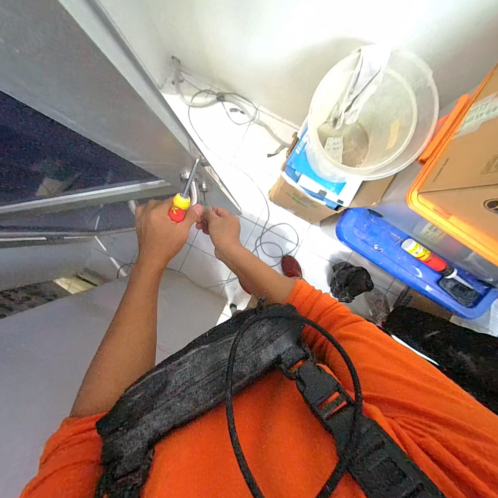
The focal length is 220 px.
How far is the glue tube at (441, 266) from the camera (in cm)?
86.5
